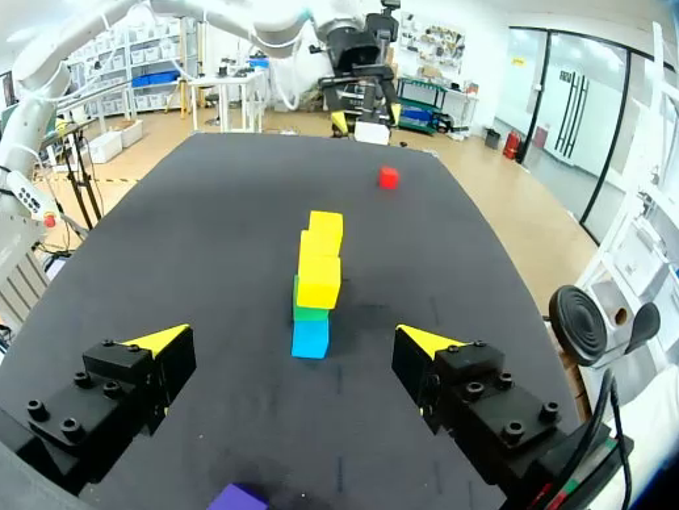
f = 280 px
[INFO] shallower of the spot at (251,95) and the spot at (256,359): spot at (256,359)
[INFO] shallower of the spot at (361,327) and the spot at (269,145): spot at (361,327)
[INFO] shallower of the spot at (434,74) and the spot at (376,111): spot at (376,111)
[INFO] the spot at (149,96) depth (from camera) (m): 3.15
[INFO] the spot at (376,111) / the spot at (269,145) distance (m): 2.12
